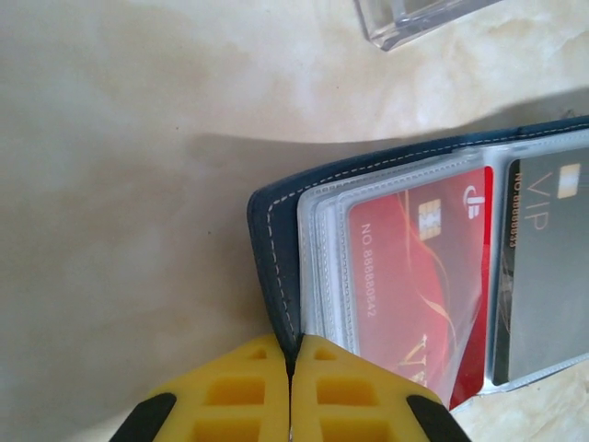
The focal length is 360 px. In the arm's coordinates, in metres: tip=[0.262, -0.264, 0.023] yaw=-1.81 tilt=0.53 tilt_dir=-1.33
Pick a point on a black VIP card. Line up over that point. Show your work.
Black VIP card: pixel (543, 296)
Where the gripper would land: (273, 336)
Gap right in the picture ≈ 0.095 m
Gap up in the picture ≈ 0.002 m
Picture right, in the arm's axes = (cos(yaw), sin(yaw)) = (cos(-1.81), sin(-1.81)) = (-0.237, -0.972)
Picture up, in the arm's axes = (-sin(yaw), cos(yaw)) = (0.972, -0.237)
Move = gap right * picture right + gap up * picture up = 0.095 * (-0.237, -0.972) + 0.002 * (0.972, -0.237) = (-0.021, -0.093) m
Target = tip + move = (0.262, -0.264) + (-0.021, -0.093) = (0.241, -0.357) m
Distance to move = sqrt((-0.021)^2 + (-0.093)^2) = 0.095 m
Lined up already (within 0.02 m)? 0.095 >= 0.02, so no
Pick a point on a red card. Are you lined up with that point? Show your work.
Red card: pixel (416, 238)
Where the gripper would land: (273, 336)
Gap right in the picture ≈ 0.035 m
Gap up in the picture ≈ 0.029 m
Picture right, in the arm's axes = (cos(yaw), sin(yaw)) = (cos(-1.81), sin(-1.81)) = (-0.237, -0.972)
Picture up, in the arm's axes = (-sin(yaw), cos(yaw)) = (0.972, -0.237)
Move = gap right * picture right + gap up * picture up = 0.035 * (-0.237, -0.972) + 0.029 * (0.972, -0.237) = (0.020, -0.041) m
Target = tip + move = (0.262, -0.264) + (0.020, -0.041) = (0.282, -0.305) m
Distance to move = sqrt(0.020^2 + (-0.041)^2) = 0.046 m
Lined up (within 0.02 m)? 0.046 >= 0.02, so no
